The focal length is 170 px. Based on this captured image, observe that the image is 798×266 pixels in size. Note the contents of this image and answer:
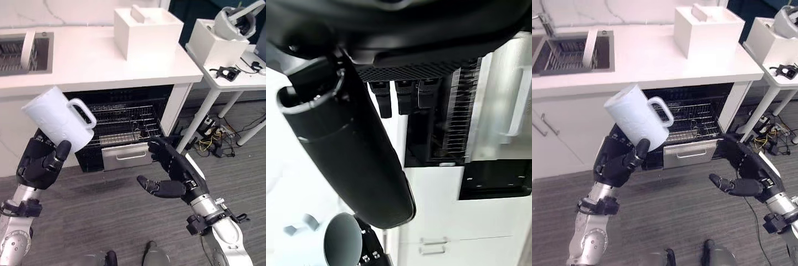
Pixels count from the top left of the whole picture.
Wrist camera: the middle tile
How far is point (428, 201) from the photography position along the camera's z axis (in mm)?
657

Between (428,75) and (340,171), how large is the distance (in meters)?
0.060

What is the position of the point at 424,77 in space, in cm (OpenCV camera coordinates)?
(1.3, -2.8, 8.7)

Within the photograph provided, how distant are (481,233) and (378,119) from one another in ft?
3.057

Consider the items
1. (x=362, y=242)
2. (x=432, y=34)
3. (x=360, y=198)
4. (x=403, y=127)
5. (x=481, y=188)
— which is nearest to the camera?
(x=432, y=34)

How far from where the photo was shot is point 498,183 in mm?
739

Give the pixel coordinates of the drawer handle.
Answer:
[520, 101]

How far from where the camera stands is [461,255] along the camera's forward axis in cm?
76.7

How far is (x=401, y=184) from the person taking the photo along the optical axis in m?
0.082

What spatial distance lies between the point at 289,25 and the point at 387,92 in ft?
0.350

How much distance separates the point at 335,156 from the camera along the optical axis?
59 mm

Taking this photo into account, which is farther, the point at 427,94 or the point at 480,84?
the point at 480,84

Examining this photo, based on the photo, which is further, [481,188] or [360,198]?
[481,188]

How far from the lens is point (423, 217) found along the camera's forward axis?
0.664 meters

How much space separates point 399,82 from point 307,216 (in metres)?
0.214

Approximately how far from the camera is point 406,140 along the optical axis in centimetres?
57.7

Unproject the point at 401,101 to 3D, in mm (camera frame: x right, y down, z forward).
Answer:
(2, -31, 165)

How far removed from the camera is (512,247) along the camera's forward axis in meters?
0.860
